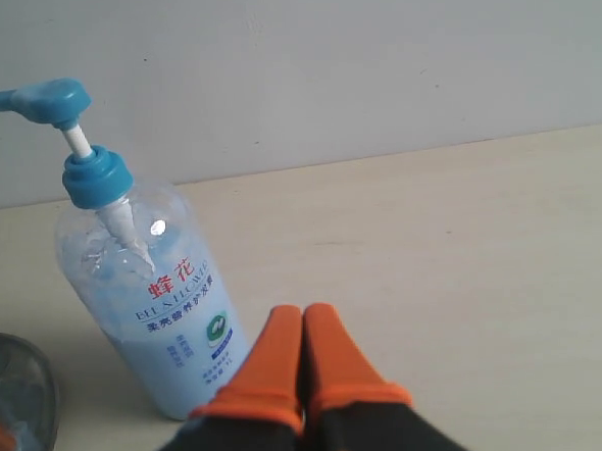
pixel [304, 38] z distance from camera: 502 mm
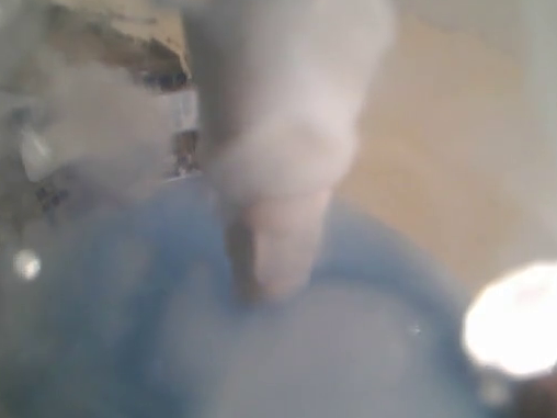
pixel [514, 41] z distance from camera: 315 mm
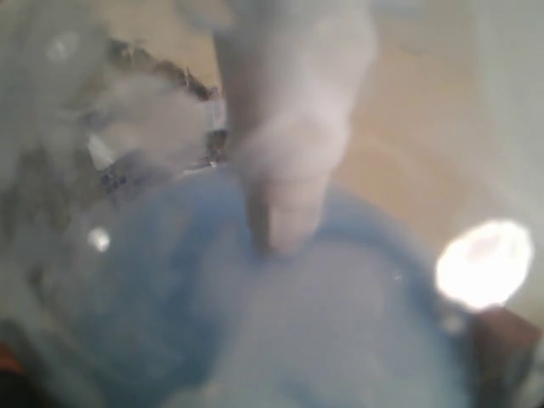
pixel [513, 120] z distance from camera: 301 mm
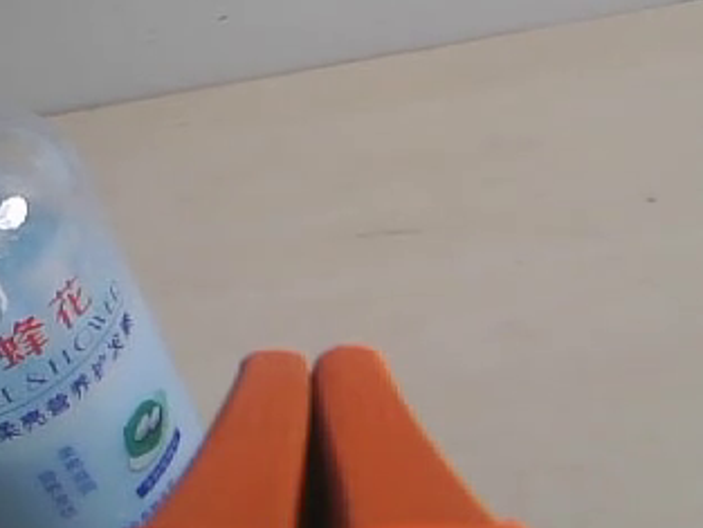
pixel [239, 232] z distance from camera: 527 mm
